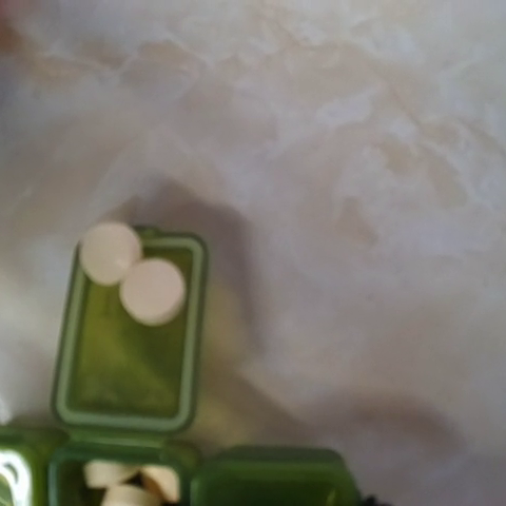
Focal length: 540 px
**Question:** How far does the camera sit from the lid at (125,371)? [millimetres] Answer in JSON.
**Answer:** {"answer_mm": 100}

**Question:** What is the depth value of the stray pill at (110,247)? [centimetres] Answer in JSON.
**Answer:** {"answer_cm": 10.4}

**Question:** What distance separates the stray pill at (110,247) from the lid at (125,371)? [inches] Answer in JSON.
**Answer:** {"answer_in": 1.0}

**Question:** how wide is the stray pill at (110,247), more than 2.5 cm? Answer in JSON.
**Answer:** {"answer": false}

